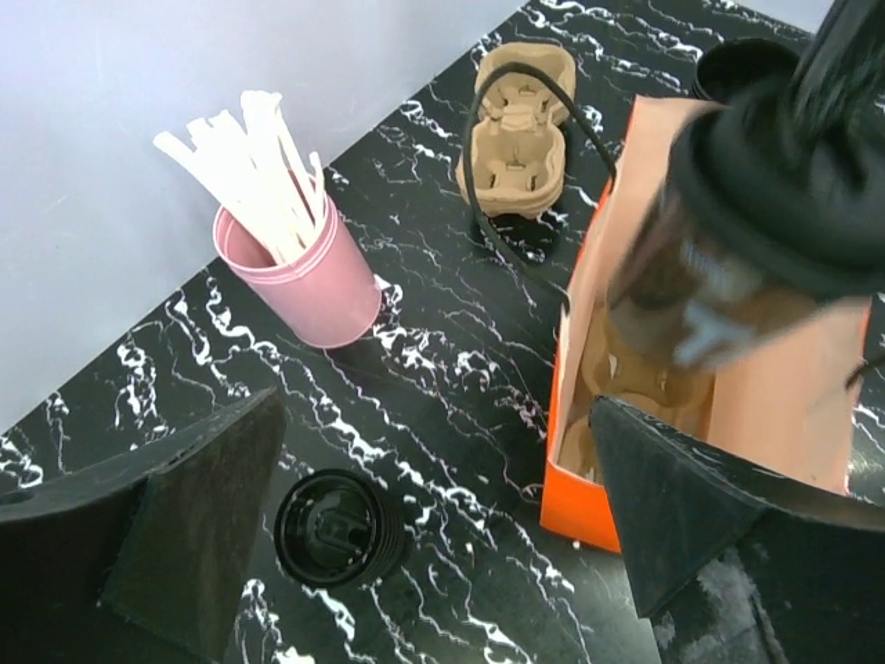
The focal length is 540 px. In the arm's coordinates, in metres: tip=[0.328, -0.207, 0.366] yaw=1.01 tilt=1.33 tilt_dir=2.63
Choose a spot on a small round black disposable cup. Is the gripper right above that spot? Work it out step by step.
Small round black disposable cup: pixel (339, 531)
Where the gripper would land: (511, 541)
Offset right in the image: about -0.131 m
Offset up in the image: about 0.002 m
Image right, in the arm's axes = (cos(yaw), sin(yaw)) = (cos(1.01), sin(1.01)) = (0.532, 0.847)
Image up, in the arm's axes = (-sin(yaw), cos(yaw)) = (-0.847, 0.532)
Move = offset right * image right + offset up * image up = -0.131 * (0.532, 0.847) + 0.002 * (-0.847, 0.532) = (-0.071, -0.110) m
New position = tip + move = (0.328, -0.207) + (-0.071, -0.110) = (0.257, -0.317) m
Length of the move = sqrt((-0.071)^2 + (-0.110)^2) = 0.131 m
Lined up (within 0.02 m)? 0.131 >= 0.02, so no
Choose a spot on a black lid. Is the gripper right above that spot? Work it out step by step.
Black lid: pixel (806, 224)
Where the gripper would land: (511, 541)
Offset right in the image: about 0.108 m
Offset up in the image: about 0.051 m
Image right, in the arm's axes = (cos(yaw), sin(yaw)) = (cos(1.01), sin(1.01)) = (0.532, 0.847)
Image up, in the arm's axes = (-sin(yaw), cos(yaw)) = (-0.847, 0.532)
Move = offset right * image right + offset up * image up = 0.108 * (0.532, 0.847) + 0.051 * (-0.847, 0.532) = (0.014, 0.119) m
New position = tip + move = (0.328, -0.207) + (0.014, 0.119) = (0.342, -0.088) m
Length of the move = sqrt(0.014^2 + 0.119^2) = 0.120 m
Lined up (within 0.02 m)? 0.120 >= 0.02, so no
